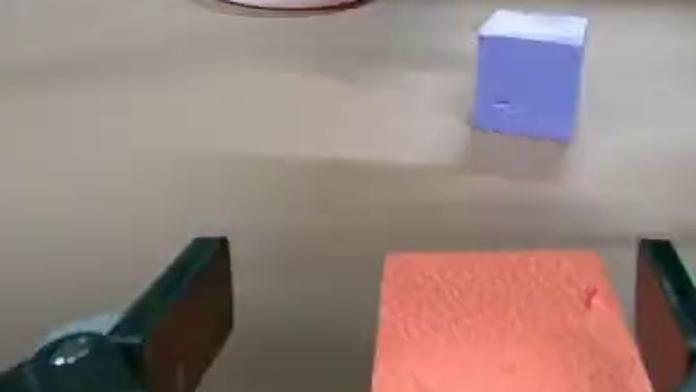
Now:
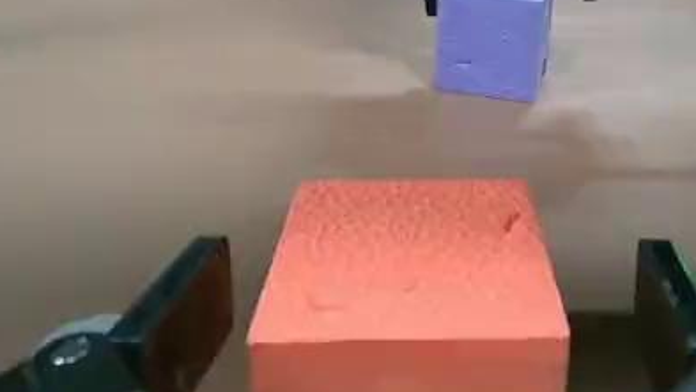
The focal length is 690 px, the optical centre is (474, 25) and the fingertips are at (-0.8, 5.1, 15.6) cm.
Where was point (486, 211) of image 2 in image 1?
[565, 287]
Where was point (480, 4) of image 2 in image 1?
[519, 47]
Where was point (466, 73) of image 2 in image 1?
[504, 113]
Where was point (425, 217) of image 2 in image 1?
[510, 293]
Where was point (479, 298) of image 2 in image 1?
[574, 380]
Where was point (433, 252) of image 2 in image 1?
[523, 331]
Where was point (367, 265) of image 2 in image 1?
[465, 345]
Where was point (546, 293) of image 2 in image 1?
[634, 374]
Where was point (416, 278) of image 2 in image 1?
[513, 359]
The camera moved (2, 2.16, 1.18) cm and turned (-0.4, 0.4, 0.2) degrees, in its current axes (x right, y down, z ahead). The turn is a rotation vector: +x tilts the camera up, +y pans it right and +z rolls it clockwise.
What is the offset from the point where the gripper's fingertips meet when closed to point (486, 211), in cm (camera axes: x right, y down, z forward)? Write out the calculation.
Match in image 1: (565, 287)
Lens distortion: small
Corrected for the turn = (565, 287) rotated by (0.4, -0.4, -0.2) degrees = (561, 281)
Parallax in x = 561 − 486 = 75 px
Pixels from centre = 561 − 474 = 87 px
Depth = (focal length × move right − pixels from centre × move ahead) ÷ parallax = (690 × 2 − 87 × 1.18) ÷ 75 = (1380 − 102.66) ÷ 75 = 1277.34 ÷ 75 = 17.0 cm
Right of the camera = (x − centre x) × depth ÷ focal length = (486 − 474) × 17.0 ÷ 690 = 0.3 cm
Down from the camera = (y − centre y) × depth ÷ focal length = (211 − 25) × 17.0 ÷ 690 = 4.6 cm
From the fingertips = (right, down, depth) − fingertips = (0.3, 4.6, 17.0) − (-0.8, 5.1, 15.6) = (1.1, -0.5, 1.4) cm
Is that point where the fingertips would close? no
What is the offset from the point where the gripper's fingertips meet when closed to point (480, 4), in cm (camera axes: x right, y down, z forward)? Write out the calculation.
Match in image 1: (519, 47)
Lens distortion: small
Corrected for the turn = (519, 47) rotated by (0.4, -0.4, -0.2) degrees = (514, 42)
Parallax in y = 42 − 4 = 38 px
Pixels from centre = 42 − 25 = 17 px
Depth = (focal length × move down − pixels from centre × move ahead) ÷ parallax = (690 × 2.16 − 17 × 1.18) ÷ 38 = (1490.4 − 20.06) ÷ 38 = 1470.34 ÷ 38 = 38.7 cm
Right of the camera = (x − centre x) × depth ÷ focal length = (480 − 474) × 38.7 ÷ 690 = 0.3 cm
Down from the camera = (y − centre y) × depth ÷ focal length = (4 − 25) × 38.7 ÷ 690 = -1.2 cm
From the fingertips = (right, down, depth) − fingertips = (0.3, -1.2, 38.7) − (-0.8, 5.1, 15.6) = (1.1, -6.3, 23.1) cm
Is that point where the fingertips would close? no
